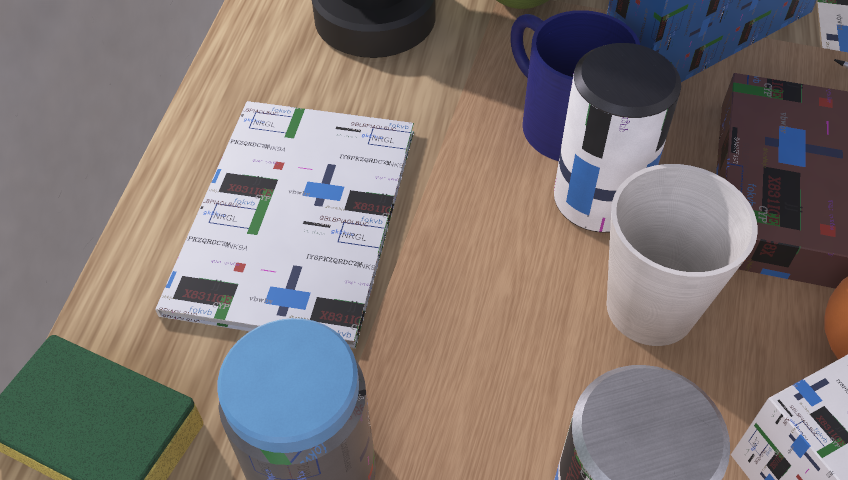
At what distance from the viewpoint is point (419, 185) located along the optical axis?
65.3 cm

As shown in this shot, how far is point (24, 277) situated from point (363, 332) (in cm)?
41.3

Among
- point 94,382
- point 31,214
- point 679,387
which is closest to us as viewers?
point 679,387

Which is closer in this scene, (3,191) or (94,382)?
(94,382)

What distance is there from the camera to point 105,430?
1.649 ft

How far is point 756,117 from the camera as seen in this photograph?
640 millimetres

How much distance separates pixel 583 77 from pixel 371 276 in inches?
7.45

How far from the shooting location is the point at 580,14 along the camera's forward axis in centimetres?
64.2

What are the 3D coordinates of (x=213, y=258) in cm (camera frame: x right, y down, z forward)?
(-14.4, 1.3, 60.2)

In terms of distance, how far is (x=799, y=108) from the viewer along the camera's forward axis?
64.5cm

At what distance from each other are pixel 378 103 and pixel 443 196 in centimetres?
11.0

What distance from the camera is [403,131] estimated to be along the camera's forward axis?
0.67m

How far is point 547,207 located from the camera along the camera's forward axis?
2.092 feet

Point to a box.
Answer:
(790, 175)

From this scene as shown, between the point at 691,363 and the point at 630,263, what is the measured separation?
0.331 feet

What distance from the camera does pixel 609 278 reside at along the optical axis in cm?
55.2

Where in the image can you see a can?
[612,128]

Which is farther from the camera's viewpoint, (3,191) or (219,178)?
(3,191)

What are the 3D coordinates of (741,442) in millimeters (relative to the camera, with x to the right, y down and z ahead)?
(182, 116, 506)
